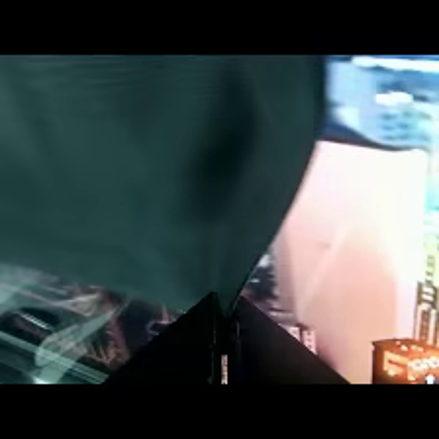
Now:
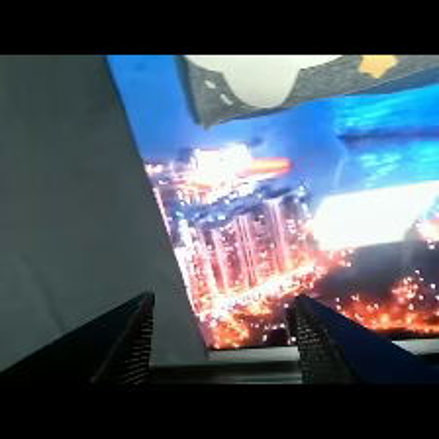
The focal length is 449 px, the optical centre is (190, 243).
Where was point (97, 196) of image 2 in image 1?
out of view
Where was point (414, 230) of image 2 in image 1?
out of view
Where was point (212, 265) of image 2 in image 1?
out of view
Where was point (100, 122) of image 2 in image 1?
out of view
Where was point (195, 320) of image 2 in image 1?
out of view
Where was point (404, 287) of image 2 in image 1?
out of view
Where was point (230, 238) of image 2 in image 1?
out of view
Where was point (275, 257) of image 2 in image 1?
out of view
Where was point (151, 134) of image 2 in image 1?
out of view
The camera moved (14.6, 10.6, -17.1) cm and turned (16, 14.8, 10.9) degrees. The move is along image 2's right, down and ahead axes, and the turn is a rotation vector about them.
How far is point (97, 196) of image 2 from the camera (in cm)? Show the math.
In image 1: out of view, so can't triangulate
Estimated depth ~ 34.0 cm
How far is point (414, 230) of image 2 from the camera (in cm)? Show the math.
In image 1: out of view, so can't triangulate
Estimated depth ~ 30.9 cm
